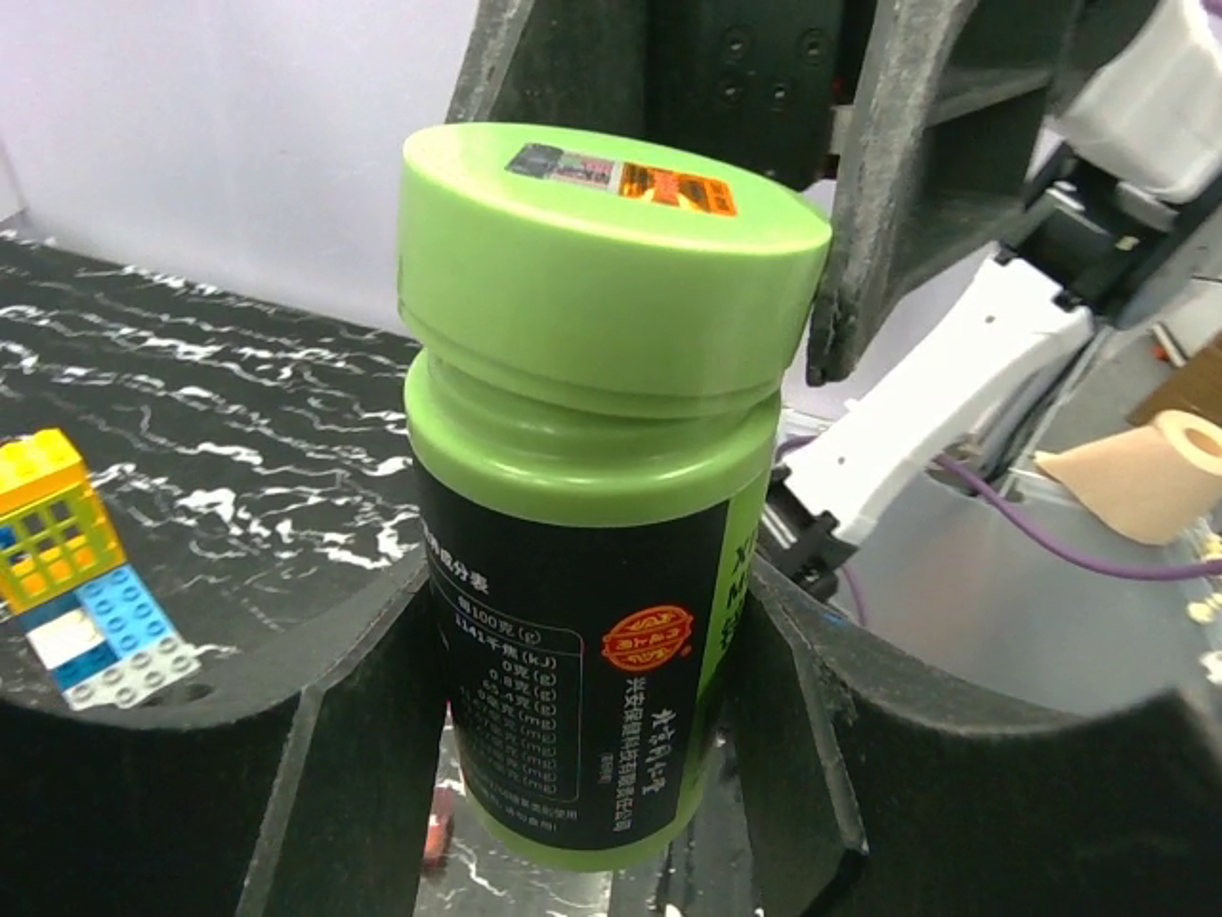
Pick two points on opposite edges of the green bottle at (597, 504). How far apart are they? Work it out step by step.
Real size ≈ 4.4 cm
Edge pixels: (416, 462), (753, 540)
Apparent size = √((753 - 416)² + (540 - 462)²) = 346 px
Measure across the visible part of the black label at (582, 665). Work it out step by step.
Real size ≈ 3.6 cm
Edge pixels: (449, 652), (700, 678)
Apparent size = √((700 - 449)² + (678 - 652)²) = 252 px
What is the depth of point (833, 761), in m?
0.08
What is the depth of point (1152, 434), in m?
0.74
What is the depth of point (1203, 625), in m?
0.71
